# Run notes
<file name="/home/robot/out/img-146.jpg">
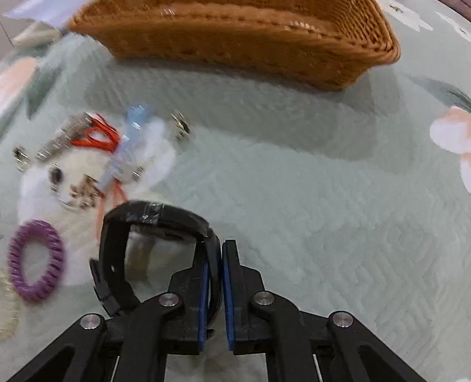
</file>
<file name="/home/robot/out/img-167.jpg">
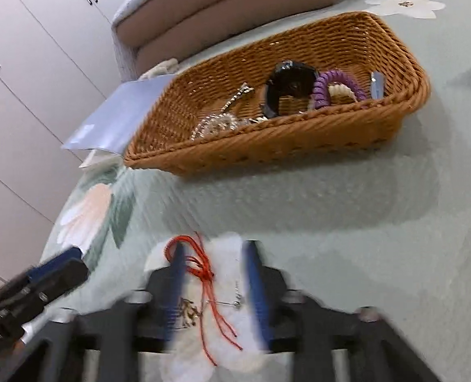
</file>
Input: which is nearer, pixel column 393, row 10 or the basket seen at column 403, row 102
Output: The basket seen at column 403, row 102
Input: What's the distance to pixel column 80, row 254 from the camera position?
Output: About 8 inches
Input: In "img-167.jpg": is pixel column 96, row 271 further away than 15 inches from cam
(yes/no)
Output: No
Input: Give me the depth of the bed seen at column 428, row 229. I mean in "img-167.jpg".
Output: About 5 inches
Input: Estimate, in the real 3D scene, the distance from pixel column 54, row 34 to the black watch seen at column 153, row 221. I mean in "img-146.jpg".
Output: About 15 inches
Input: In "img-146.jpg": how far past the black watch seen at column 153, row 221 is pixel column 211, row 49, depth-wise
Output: About 3 inches
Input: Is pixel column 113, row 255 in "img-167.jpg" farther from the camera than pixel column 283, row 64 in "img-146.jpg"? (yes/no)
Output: Yes
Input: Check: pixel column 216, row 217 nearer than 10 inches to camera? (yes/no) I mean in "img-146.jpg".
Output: Yes
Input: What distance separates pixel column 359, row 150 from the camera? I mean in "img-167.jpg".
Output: About 8 inches
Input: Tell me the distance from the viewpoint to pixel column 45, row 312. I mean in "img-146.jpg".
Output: About 4 inches
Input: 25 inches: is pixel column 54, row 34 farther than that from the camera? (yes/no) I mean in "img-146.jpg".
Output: No
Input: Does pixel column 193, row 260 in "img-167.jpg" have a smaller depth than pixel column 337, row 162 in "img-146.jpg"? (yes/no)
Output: No
